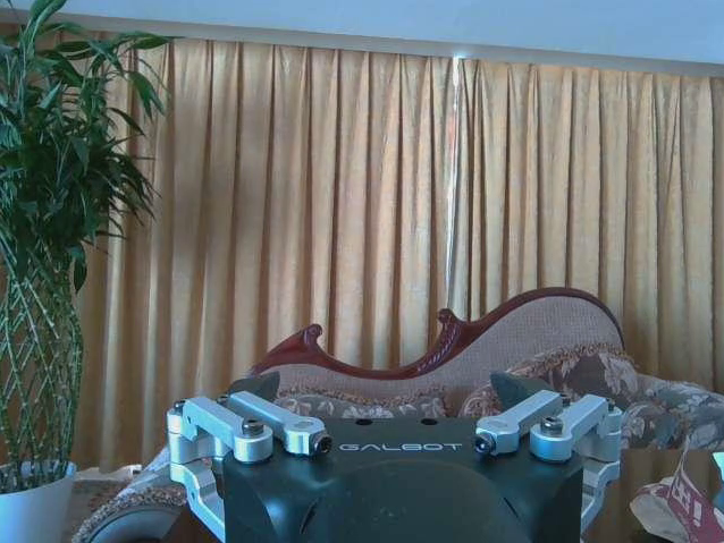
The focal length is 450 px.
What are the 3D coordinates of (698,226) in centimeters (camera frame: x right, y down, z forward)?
(197.5, -26.7, 259.9)

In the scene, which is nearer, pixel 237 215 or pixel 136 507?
pixel 136 507

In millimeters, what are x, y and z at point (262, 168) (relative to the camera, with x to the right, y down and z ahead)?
(-530, -552, 2395)

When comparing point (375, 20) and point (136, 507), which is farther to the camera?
point (375, 20)

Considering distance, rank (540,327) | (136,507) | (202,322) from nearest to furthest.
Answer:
1. (136,507)
2. (540,327)
3. (202,322)

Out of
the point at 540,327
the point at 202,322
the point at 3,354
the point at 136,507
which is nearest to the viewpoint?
the point at 136,507

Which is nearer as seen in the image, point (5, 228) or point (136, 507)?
point (136, 507)

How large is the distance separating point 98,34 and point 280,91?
94.1 centimetres

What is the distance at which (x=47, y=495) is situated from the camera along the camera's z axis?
5.115 feet

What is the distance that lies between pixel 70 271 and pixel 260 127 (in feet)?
3.798

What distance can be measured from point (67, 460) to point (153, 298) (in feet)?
2.792

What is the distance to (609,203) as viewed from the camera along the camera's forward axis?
2.575 meters

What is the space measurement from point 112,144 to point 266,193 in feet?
2.611

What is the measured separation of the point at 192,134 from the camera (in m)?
2.361

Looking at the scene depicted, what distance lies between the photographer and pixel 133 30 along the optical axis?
225.2 centimetres

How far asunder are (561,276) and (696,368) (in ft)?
3.177

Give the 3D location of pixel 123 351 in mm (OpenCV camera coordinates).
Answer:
(-1226, 414, 2283)

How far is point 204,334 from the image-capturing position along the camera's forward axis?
2362 mm

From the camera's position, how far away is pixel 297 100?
2420 millimetres

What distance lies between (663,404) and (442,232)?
1286 millimetres

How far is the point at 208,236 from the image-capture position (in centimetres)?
236.1

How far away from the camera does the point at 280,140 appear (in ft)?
7.897

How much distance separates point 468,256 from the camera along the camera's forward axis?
2473mm
